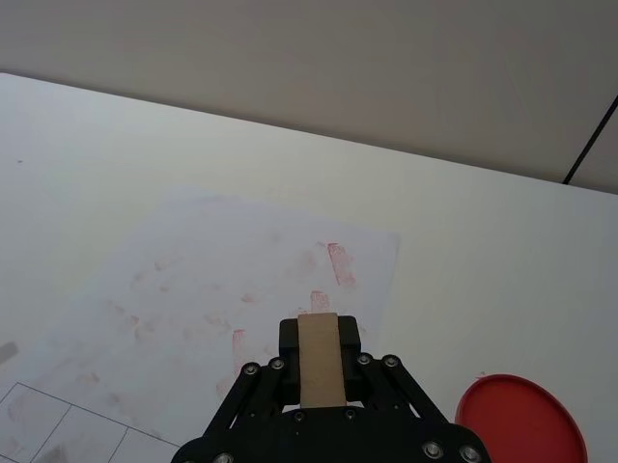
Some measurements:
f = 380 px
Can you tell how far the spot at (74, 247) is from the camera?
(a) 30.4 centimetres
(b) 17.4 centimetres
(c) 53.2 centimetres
(a)
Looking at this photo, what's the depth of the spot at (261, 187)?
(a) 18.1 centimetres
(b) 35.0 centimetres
(b)
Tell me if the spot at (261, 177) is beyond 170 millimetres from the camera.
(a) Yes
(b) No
(a)
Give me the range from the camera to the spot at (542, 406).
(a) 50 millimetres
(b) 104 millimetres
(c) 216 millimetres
(c)
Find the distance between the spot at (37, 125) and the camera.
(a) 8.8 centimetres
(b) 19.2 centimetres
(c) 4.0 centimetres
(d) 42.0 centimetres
(d)
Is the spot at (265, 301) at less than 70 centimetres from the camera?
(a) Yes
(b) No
(a)
